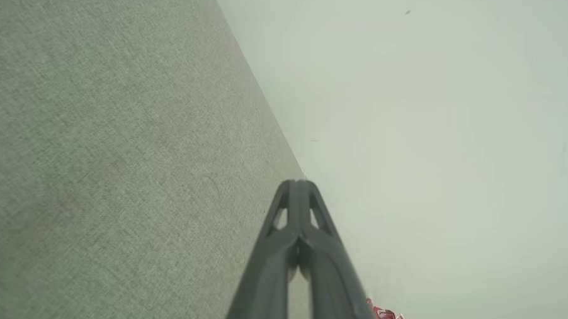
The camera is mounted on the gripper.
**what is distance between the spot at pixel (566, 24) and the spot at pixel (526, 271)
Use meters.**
Around 0.637 m

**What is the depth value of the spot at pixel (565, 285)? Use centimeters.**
Around 81.1 cm

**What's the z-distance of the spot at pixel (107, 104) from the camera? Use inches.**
Around 7.0 in

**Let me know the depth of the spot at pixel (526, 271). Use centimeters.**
Around 79.9 cm

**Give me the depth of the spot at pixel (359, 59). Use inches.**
Around 23.2 in

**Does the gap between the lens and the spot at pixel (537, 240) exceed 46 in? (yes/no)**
No

